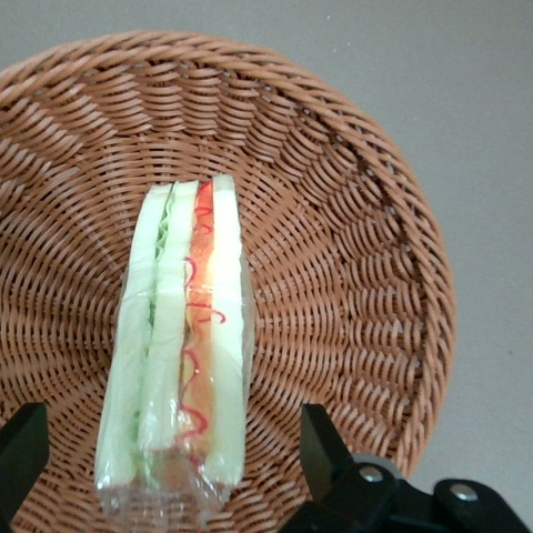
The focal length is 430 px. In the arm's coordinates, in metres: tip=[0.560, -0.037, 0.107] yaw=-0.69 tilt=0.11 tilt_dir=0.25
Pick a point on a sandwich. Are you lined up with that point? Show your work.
Sandwich: pixel (179, 344)
Where the gripper would land: (177, 410)
Error right in the picture ~ 0.002 m
Error up in the picture ~ 0.026 m
Picture right, in the arm's axes = (cos(yaw), sin(yaw)) = (cos(-0.69), sin(-0.69)) = (0.771, -0.637)
Picture up, in the arm's axes = (-sin(yaw), cos(yaw)) = (0.637, 0.771)
Move = error right * picture right + error up * picture up = 0.002 * (0.771, -0.637) + 0.026 * (0.637, 0.771) = (0.018, 0.019) m
Target = tip + move = (0.560, -0.037) + (0.018, 0.019) = (0.578, -0.018) m
Distance to move = sqrt(0.018**2 + 0.019**2) = 0.026 m
Lined up (within 0.02 m)? 0.026 >= 0.02, so no
